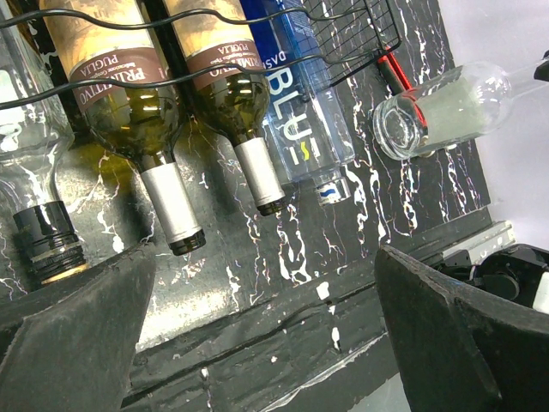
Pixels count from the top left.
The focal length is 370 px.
After an up-down flip of the picture, where would the wine bottle near x=135, y=120 sit relative to the blue bottle near x=304, y=124: left or right?
A) left B) right
A) left
Which of the blue bottle near x=304, y=124 or the wine bottle near x=135, y=120 does not have the other one to its left, from the camera's view?
A) the blue bottle B) the wine bottle
B) the wine bottle
